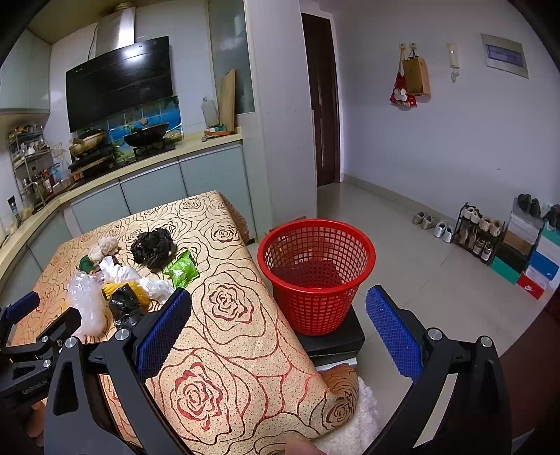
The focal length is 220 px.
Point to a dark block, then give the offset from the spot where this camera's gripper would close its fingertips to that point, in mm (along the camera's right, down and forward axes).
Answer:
(332, 341), offset (112, 196, 269)

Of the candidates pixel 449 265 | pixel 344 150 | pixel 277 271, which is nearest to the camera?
pixel 277 271

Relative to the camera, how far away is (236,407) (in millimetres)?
154

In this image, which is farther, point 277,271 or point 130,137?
point 130,137

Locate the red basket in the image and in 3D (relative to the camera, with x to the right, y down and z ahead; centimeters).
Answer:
(317, 276), at (9.4, 11.2, 50.6)

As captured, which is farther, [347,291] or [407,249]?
[407,249]

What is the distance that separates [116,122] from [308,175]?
147.0cm

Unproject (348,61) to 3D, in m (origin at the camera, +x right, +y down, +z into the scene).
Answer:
(0.743, -1.779, 1.665)

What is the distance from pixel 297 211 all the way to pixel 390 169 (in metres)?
1.27

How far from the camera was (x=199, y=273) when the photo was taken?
336mm

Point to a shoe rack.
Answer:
(479, 233)

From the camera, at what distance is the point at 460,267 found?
1.06 m

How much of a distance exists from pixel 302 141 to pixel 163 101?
113.2 cm

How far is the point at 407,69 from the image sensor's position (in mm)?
1136

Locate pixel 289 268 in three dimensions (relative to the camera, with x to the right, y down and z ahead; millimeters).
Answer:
(25, 87, 480)

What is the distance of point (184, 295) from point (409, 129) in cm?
207.2

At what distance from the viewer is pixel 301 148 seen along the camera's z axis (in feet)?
3.59

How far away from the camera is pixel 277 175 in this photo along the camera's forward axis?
3.606ft

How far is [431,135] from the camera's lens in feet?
4.39

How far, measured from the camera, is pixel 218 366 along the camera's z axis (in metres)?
0.20
